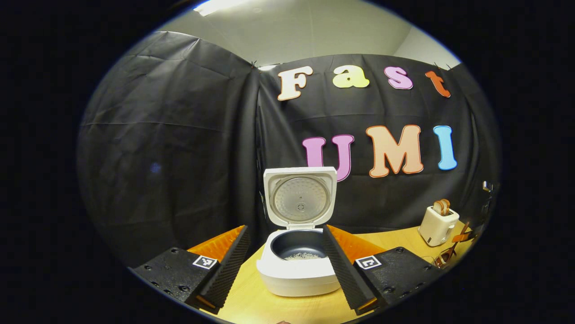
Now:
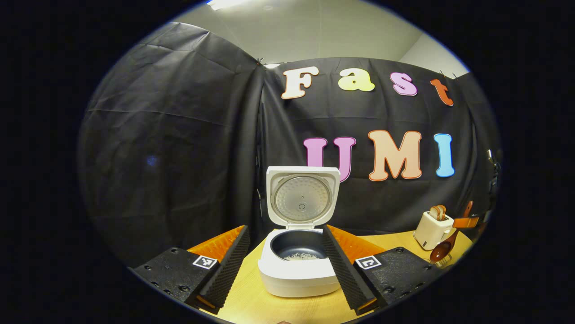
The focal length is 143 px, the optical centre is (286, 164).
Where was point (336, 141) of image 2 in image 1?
[334, 140]
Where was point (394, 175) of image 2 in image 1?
[395, 171]
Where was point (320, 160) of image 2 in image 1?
[319, 159]
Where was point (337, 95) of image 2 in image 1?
[332, 93]
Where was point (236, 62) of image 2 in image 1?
[230, 67]
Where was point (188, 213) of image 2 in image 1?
[192, 217]
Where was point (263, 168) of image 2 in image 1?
[263, 171]
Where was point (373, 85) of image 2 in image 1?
[367, 81]
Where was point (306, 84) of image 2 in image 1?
[301, 85]
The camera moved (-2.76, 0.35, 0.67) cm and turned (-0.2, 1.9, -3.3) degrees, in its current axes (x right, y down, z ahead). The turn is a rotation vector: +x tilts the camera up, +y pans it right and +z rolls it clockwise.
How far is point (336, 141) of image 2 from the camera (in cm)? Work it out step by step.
Same point in image 1: (334, 140)
Lens distortion: small
Without the rotation = (334, 140) rotated by (0.2, -1.9, 3.3) degrees = (330, 142)
Shift in x = 330 - 336 = -6 px, too small to triangulate
Depth ≈ 73.1 cm
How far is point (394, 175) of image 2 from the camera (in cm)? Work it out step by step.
Same point in image 1: (395, 171)
Lens distortion: too large to triangulate
Depth ≈ 58.9 cm
